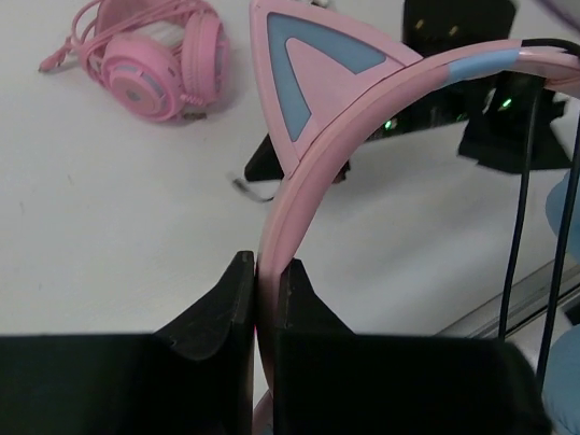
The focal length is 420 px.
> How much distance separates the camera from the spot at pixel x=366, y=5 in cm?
61.8
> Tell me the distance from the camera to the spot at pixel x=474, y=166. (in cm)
55.0
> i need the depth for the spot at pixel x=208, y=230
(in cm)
51.2
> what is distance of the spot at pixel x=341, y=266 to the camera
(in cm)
50.6
